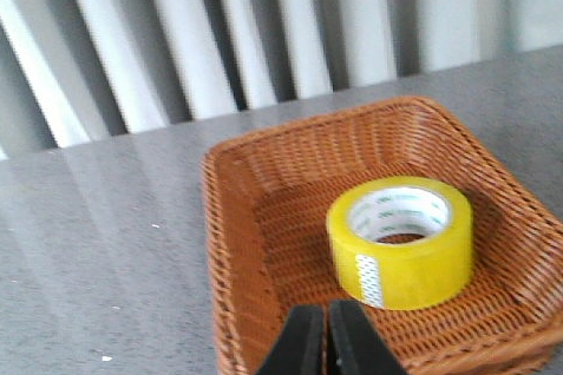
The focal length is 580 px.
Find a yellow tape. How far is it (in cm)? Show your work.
Location: (413, 275)
Edge pixels: (331, 245), (471, 240)
Size in pixels = sqrt((471 - 331)^2 + (245 - 240)^2) = 140 px
Real size: about 10.3 cm
Depth = focal length * real size / size in pixels = 580 * 10.3 / 140 = 42.7 cm
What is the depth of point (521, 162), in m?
0.589
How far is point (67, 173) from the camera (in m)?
0.711
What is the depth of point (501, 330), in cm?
39.6
